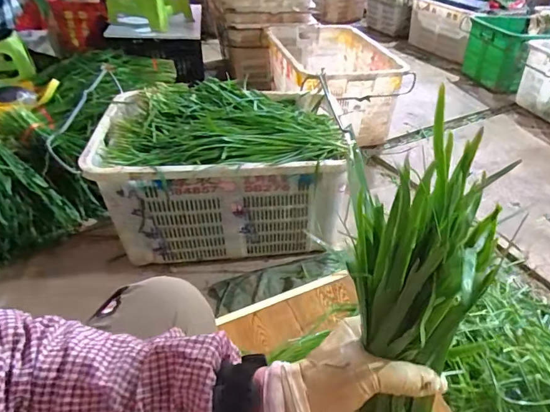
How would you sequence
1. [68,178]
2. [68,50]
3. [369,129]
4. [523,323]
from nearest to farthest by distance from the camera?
[523,323] → [68,178] → [369,129] → [68,50]

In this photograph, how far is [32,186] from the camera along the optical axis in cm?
135.1

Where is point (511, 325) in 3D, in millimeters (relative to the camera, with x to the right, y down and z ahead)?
(542, 275, 866)

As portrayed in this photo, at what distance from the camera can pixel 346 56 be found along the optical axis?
207.0 cm

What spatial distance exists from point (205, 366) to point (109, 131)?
3.158 feet

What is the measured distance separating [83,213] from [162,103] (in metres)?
0.47

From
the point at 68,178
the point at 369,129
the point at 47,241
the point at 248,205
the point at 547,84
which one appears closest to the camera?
the point at 248,205

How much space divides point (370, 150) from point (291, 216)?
0.84 m

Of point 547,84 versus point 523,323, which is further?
point 547,84

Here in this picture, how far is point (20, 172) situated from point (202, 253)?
23.77 inches

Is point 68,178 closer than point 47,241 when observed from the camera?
No

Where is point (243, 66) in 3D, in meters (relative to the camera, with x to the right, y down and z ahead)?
(-0.155, -0.744, 2.217)

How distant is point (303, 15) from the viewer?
1996 millimetres

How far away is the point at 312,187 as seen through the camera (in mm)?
1072

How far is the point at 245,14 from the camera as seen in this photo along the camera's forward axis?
1.97 meters

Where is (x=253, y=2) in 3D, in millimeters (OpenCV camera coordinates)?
(-87, -921, 1872)

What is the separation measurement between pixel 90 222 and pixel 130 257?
0.28 metres

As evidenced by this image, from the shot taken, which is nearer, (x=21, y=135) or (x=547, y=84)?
(x=21, y=135)

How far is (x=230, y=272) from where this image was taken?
1227 millimetres

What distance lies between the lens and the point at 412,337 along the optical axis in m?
0.30

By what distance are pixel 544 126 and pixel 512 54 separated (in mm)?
513

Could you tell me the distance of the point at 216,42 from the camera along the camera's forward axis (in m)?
2.59

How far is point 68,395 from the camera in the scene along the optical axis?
0.33 metres
